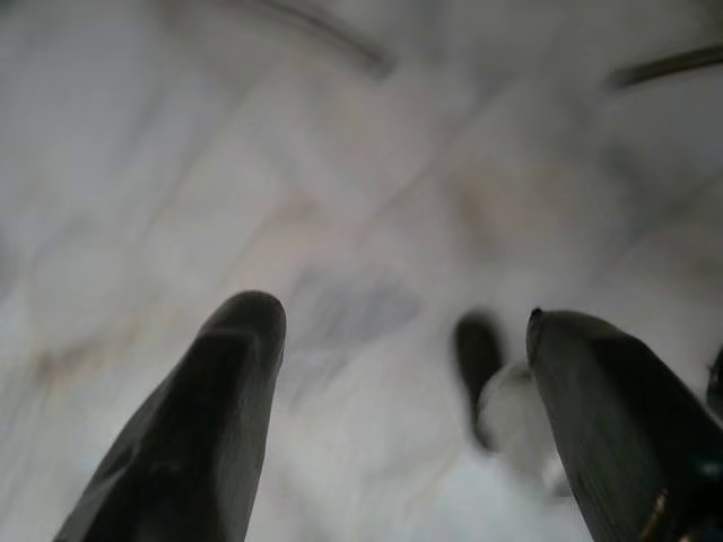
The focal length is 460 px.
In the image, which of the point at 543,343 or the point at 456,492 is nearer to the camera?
the point at 543,343

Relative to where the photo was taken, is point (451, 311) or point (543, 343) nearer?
point (543, 343)

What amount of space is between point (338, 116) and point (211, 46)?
270 millimetres

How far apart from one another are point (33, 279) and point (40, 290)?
0.97 inches

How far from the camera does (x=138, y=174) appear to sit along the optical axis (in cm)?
79.8

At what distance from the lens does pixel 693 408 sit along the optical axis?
6.3 cm

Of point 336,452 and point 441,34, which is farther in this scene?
point 441,34

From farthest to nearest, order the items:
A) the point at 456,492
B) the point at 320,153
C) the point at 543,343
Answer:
the point at 320,153, the point at 456,492, the point at 543,343

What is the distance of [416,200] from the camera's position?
0.689m

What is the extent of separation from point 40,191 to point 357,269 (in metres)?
0.599

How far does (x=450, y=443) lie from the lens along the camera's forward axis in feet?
2.132

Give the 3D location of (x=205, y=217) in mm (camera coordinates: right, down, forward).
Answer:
(-265, -91, 774)

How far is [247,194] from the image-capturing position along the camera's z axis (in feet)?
2.508

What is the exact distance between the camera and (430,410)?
0.656 metres

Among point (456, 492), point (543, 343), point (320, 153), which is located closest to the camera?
point (543, 343)

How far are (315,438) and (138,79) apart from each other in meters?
0.690

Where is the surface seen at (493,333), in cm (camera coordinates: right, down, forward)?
(18.6, 8.9, 64.7)

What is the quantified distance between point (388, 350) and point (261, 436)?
0.597 meters

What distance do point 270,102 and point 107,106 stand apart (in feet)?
0.977

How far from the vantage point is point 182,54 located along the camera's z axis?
0.808m

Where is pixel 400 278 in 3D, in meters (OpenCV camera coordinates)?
(0.057, 0.010, 0.672)

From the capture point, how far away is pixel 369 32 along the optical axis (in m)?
0.769

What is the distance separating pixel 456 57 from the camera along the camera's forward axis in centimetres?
75.6
